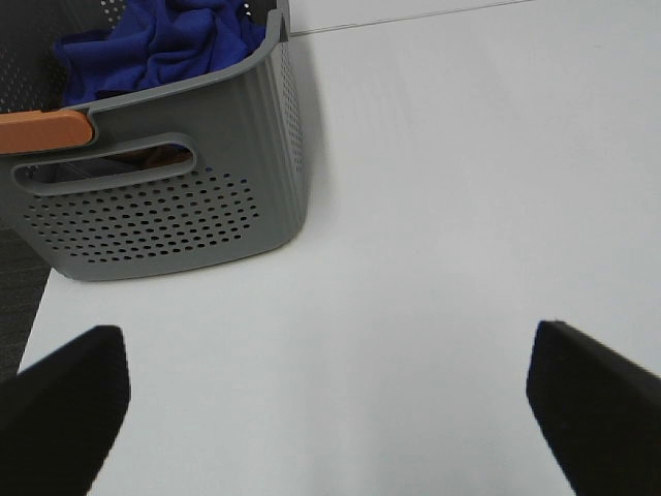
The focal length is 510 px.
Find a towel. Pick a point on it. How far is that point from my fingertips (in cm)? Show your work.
Where the fingertips would meet: pixel (328, 359), depth ≈ 12.1 cm
Towel: pixel (156, 47), depth ≈ 51.6 cm
Ahead = object depth - fingertip depth = 51.6 - 12.1 = 39.5 cm
Right of the fingertips ≈ -17.3 cm
Down from the fingertips ≈ -21.1 cm
Distance = √(ahead² + right² + down²) = √(39.5² + (-17.3)² + (-21.1)²) = 48.0 cm
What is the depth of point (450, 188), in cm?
48.3
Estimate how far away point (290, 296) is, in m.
0.427
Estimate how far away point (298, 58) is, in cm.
65.9
